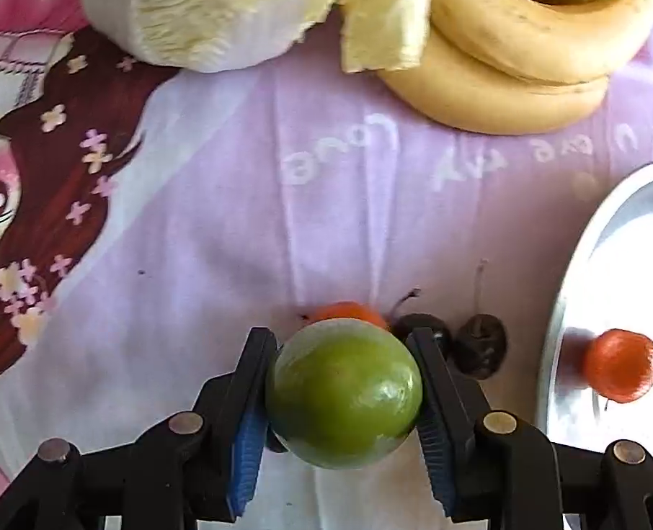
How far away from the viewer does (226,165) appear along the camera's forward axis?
0.613ft

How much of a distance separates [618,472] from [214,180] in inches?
6.98

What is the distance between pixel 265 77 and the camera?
0.19 meters

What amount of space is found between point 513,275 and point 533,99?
0.09 meters

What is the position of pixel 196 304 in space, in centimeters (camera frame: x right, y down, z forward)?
(-5.5, 1.7, 18.1)

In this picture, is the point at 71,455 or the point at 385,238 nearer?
the point at 71,455

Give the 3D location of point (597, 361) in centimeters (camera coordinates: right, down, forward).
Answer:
(12.5, 4.8, 17.6)

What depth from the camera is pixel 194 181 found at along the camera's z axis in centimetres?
18.5

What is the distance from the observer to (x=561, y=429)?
0.20 meters

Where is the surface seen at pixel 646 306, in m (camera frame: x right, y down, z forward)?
(0.189, 0.029, 0.213)

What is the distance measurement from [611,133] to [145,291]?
10.70 inches

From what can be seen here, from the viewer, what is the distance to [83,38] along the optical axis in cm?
18.5

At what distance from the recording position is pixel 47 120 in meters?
0.18

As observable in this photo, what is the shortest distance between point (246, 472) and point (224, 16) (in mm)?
126

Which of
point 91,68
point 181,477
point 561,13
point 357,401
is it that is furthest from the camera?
point 91,68

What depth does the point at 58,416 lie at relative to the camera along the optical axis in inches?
6.56

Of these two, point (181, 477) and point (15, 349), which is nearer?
point (181, 477)

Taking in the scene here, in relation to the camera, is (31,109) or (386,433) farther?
(31,109)

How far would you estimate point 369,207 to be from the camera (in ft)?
0.64

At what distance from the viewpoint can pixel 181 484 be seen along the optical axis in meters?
0.07

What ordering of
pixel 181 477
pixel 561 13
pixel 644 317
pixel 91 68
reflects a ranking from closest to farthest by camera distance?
pixel 181 477 → pixel 561 13 → pixel 91 68 → pixel 644 317

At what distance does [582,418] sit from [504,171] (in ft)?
0.46

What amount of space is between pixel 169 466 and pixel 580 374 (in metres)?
0.21
